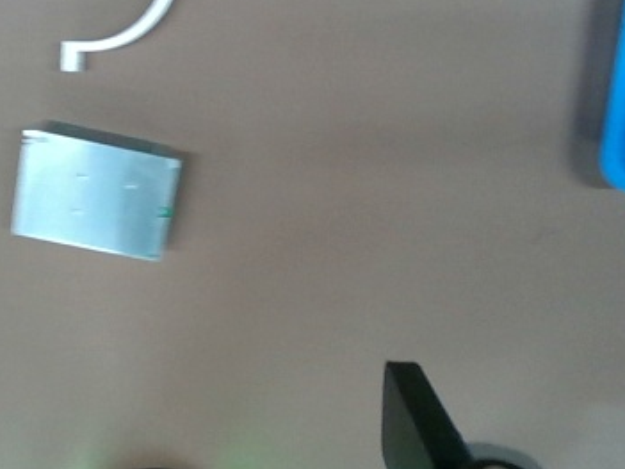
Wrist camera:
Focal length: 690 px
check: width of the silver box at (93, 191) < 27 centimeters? Yes
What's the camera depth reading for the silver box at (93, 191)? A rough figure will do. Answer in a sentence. The depth is 60 centimeters.
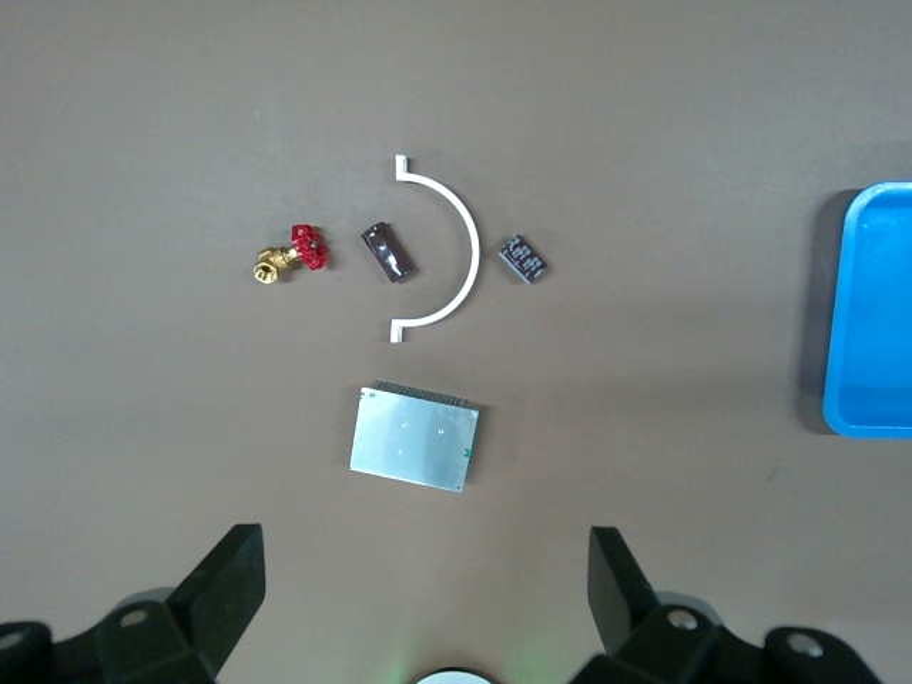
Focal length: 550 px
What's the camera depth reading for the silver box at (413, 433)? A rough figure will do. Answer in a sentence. The depth is 61 centimeters.
